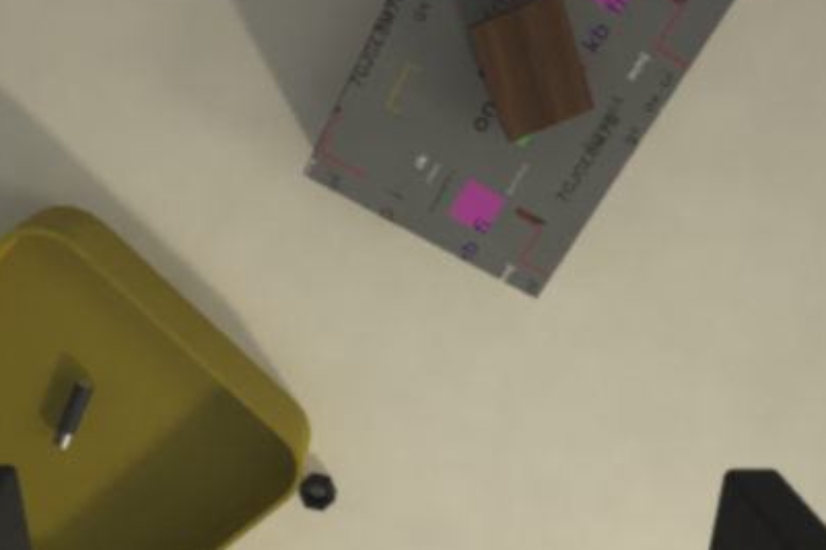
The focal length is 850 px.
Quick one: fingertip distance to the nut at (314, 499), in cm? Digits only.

38

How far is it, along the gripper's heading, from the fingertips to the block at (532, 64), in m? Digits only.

0.24

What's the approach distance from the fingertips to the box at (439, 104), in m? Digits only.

0.27

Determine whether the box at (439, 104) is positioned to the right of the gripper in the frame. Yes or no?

Yes.

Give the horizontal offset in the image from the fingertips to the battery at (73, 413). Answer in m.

0.17 to the left

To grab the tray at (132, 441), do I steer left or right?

left

